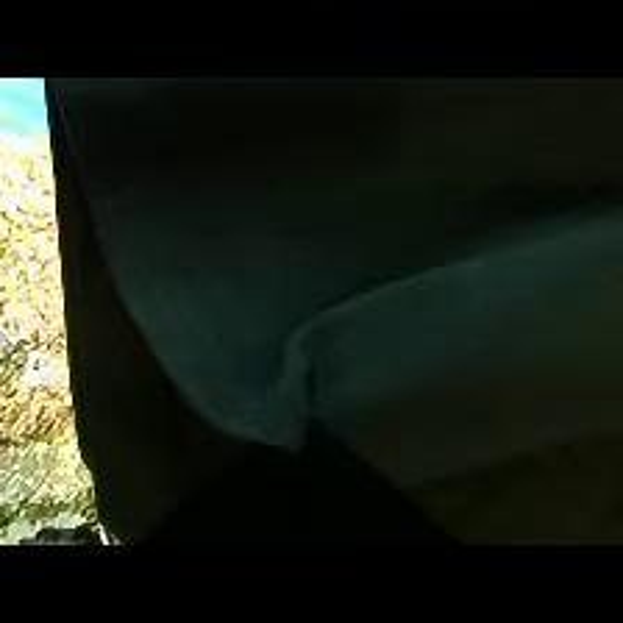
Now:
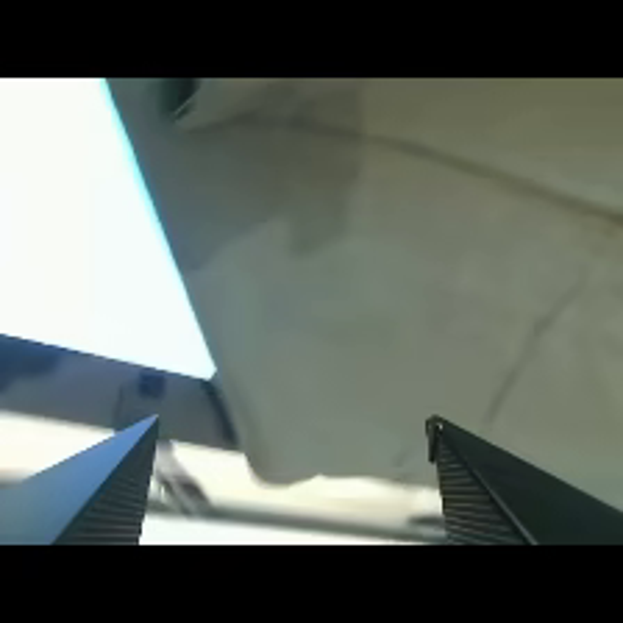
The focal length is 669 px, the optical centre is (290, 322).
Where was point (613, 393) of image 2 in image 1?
out of view
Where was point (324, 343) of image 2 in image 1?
out of view
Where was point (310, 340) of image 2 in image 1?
out of view
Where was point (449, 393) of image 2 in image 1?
out of view
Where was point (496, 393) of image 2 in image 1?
out of view
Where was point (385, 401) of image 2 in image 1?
out of view
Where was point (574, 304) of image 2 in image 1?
out of view
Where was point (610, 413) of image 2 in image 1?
out of view
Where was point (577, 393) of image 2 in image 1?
out of view
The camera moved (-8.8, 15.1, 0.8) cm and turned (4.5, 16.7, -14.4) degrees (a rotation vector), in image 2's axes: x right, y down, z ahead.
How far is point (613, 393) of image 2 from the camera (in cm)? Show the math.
Match in image 1: out of view, so can't triangulate
Estimated depth ~ 35.6 cm
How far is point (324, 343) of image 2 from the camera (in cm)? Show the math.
Match in image 1: out of view, so can't triangulate
Estimated depth ~ 26.5 cm
